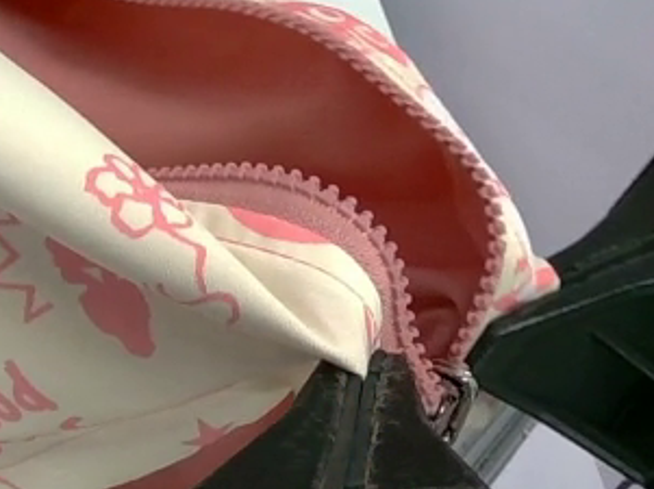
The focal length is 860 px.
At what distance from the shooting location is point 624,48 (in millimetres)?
630

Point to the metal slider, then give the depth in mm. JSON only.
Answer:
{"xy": [453, 394], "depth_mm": 162}

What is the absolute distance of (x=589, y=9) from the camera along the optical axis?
63.7 centimetres

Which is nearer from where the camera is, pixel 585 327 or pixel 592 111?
pixel 585 327

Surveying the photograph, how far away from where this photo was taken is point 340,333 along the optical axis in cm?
13.5

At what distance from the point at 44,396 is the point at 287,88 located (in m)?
0.076

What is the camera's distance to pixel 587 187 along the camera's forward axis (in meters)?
0.672

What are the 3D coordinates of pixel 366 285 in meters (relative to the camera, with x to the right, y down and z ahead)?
(0.007, 0.007, 0.147)

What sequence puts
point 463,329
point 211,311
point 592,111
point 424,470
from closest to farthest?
point 424,470
point 211,311
point 463,329
point 592,111

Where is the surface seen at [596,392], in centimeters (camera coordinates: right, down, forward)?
(6.5, 3.6, 20.1)

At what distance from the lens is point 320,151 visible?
0.174 metres

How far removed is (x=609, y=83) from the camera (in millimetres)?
643

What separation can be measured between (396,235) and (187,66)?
6.0 centimetres

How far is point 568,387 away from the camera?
19.4 cm

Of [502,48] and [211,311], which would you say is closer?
[211,311]

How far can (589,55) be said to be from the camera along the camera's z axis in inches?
25.40

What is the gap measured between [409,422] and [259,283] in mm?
39
